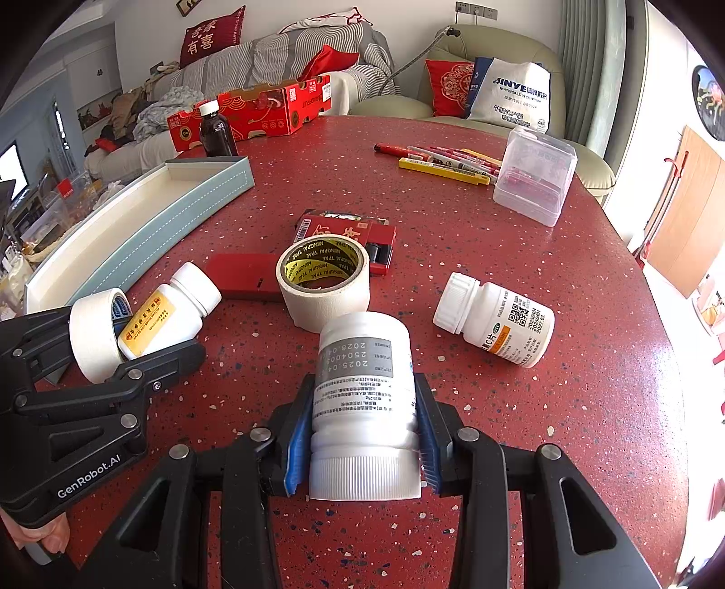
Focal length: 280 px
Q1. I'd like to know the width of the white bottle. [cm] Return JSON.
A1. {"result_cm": 3.6}

